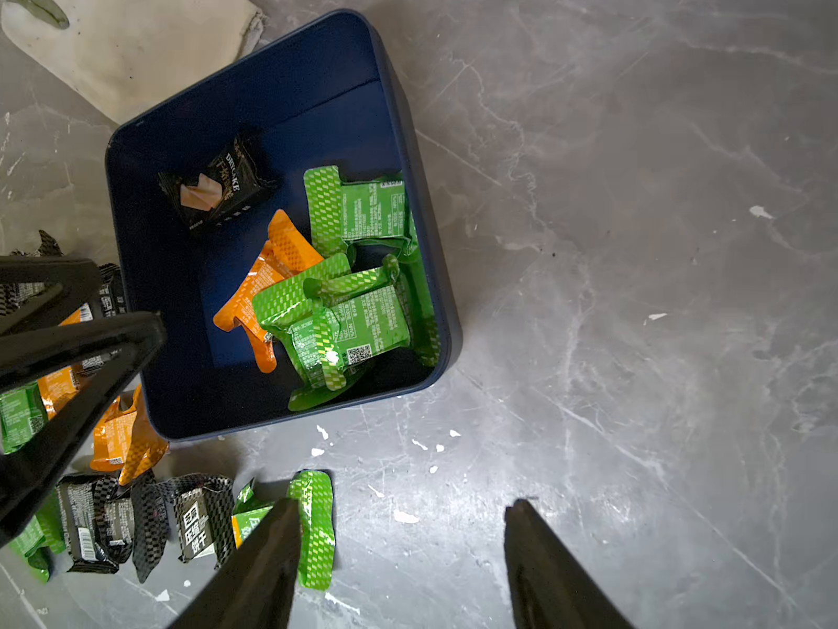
If the photo were rotated a quarter turn clockwise, would the orange packet located at (286,256) end up nearer the bottom or top? Answer: top
From the middle of the image, which direction, left or right, should a sideways sweep go so that it reaches the border having never met the orange packet located at (286,256)? Answer: right
